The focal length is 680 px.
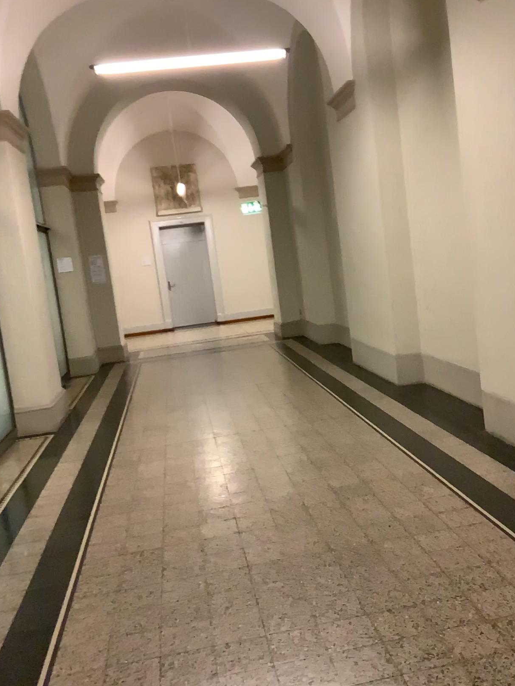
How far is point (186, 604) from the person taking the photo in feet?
9.57

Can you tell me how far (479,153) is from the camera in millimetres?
4332

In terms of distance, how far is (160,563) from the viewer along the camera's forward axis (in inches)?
132

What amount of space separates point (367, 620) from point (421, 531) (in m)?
0.82

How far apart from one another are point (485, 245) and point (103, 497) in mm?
2960

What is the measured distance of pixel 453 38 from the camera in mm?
4444

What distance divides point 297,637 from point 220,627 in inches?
12.7

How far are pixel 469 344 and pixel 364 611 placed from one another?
270cm

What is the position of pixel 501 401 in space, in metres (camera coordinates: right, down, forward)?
(1.61, 0.38, 4.45)

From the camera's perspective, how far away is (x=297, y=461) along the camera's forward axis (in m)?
4.65

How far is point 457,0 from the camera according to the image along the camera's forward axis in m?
4.33

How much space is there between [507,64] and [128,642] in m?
3.52

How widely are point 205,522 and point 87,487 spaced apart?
1165 mm

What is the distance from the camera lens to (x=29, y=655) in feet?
8.82

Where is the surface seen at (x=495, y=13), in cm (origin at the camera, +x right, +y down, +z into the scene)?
(137, -191, 383)

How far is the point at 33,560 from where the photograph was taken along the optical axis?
356 cm

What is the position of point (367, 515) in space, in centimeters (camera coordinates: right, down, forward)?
(58, 91, 360)

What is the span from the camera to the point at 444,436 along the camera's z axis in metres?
4.72
